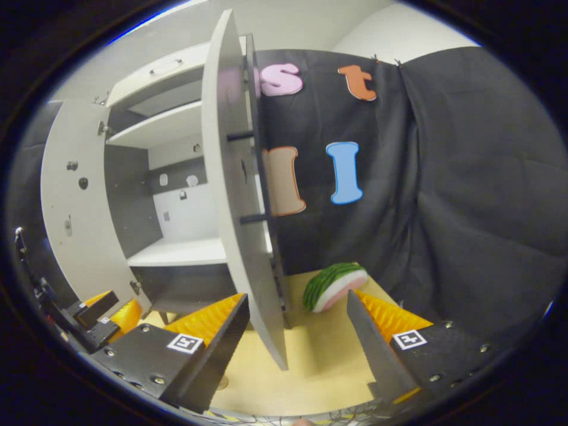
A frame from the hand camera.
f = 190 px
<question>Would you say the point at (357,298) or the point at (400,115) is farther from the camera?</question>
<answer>point at (400,115)</answer>
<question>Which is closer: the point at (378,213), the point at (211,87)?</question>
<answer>point at (211,87)</answer>
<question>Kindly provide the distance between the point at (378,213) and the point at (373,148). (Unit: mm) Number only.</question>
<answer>339</answer>
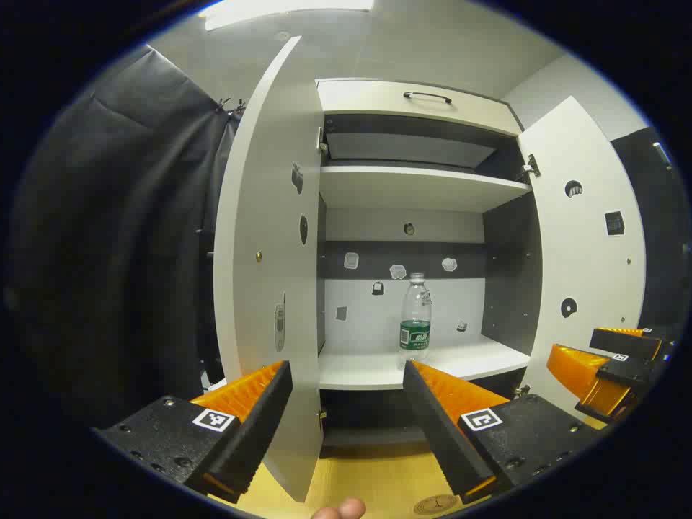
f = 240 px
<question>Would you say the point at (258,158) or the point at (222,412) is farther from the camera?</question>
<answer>point at (258,158)</answer>
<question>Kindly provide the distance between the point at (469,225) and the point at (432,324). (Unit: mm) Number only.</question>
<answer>362</answer>
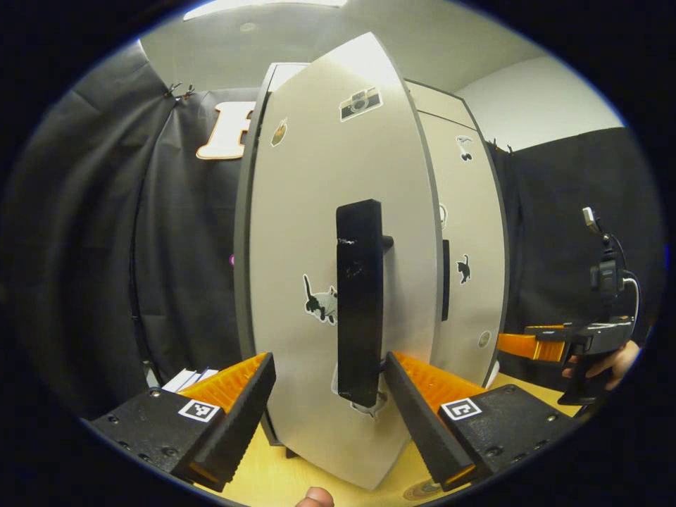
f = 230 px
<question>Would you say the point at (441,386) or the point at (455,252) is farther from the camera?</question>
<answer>point at (455,252)</answer>
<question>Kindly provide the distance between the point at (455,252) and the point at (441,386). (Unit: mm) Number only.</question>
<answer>319</answer>
